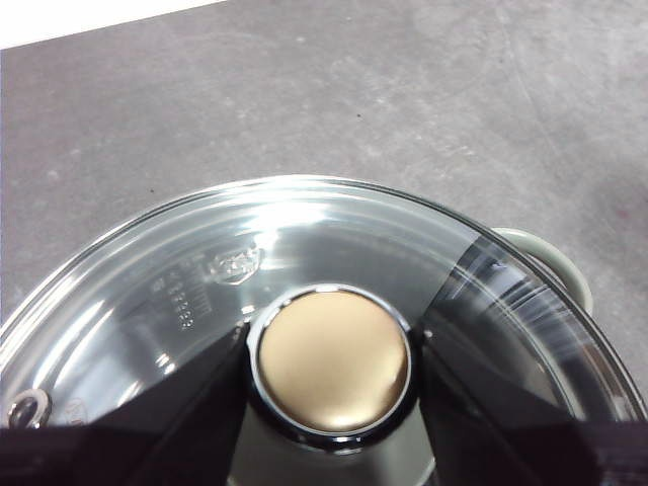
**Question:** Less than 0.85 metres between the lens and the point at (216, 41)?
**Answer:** yes

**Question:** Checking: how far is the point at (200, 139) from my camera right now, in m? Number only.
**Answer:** 0.446

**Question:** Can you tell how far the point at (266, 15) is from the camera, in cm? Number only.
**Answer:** 59.7

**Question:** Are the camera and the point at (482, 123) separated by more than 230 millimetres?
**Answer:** yes

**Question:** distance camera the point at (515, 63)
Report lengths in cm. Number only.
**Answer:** 57.8

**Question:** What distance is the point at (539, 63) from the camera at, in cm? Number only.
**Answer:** 58.2

